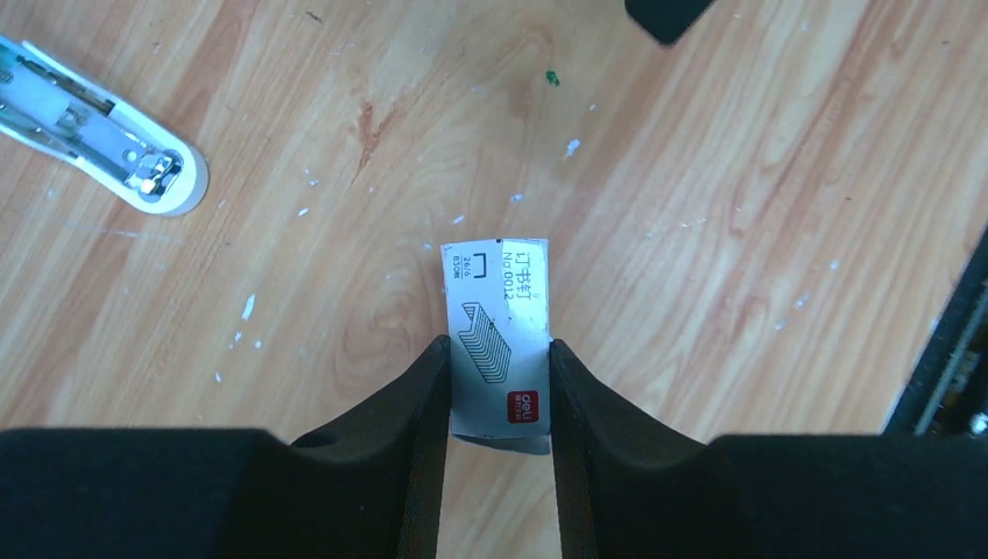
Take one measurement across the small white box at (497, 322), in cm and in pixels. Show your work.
Real size ≈ 5.7 cm
Opposite edges: (494, 239), (502, 449)
Size in the image = √((502 - 494)² + (449 - 239)²) = 210 px
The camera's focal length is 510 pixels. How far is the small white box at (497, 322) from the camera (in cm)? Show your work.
Depth = focal length · real size / size in the image = 510 · 5.7 / 210 = 13.8 cm
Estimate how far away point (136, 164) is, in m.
0.166
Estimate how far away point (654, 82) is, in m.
0.174
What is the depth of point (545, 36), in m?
0.176
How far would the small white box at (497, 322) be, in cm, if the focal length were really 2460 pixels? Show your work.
Depth = focal length · real size / size in the image = 2460 · 5.7 / 210 = 66.8 cm
